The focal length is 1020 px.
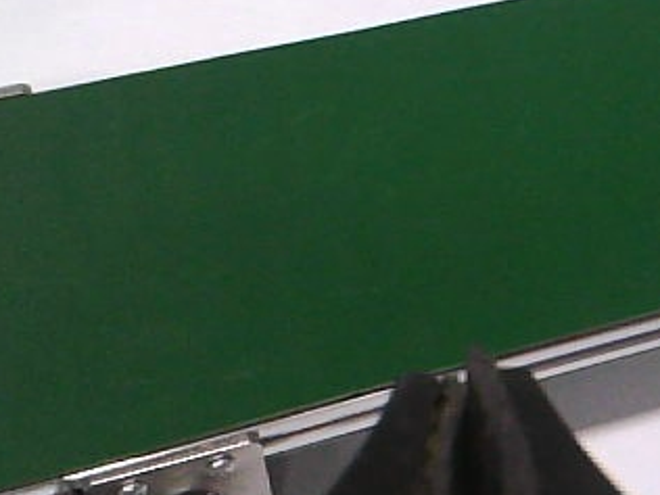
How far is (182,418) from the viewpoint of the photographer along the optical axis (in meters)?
0.304

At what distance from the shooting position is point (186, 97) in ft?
1.234

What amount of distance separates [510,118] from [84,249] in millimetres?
150

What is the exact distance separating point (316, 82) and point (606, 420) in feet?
0.531

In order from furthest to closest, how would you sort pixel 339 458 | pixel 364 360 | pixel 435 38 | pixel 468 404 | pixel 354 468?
pixel 435 38 → pixel 339 458 → pixel 364 360 → pixel 468 404 → pixel 354 468

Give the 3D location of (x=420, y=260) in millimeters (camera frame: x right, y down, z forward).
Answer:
(29, 4, 328)

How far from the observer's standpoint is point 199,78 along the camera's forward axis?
1.250 ft

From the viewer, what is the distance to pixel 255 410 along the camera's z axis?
11.95 inches

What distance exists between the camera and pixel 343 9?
19.54 inches

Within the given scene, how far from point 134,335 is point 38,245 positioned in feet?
0.160

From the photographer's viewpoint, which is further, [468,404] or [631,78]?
[631,78]

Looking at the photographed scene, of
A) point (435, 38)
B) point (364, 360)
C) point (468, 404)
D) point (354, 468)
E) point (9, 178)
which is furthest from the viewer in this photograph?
point (435, 38)

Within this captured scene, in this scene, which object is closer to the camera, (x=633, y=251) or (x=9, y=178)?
(x=633, y=251)

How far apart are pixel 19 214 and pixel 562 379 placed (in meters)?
0.185

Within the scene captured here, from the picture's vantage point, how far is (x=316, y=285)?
326 mm

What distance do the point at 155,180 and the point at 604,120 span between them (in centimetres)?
15.7

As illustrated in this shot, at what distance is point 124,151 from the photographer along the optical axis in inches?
14.32

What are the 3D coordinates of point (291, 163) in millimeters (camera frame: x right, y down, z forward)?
(-13, -29, 355)

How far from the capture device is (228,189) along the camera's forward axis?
1.151ft

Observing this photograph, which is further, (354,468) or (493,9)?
(493,9)

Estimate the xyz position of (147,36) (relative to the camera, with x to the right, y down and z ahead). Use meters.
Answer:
(-0.085, -0.099, 0.493)

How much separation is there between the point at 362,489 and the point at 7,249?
273mm

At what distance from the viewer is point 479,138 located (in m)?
0.355
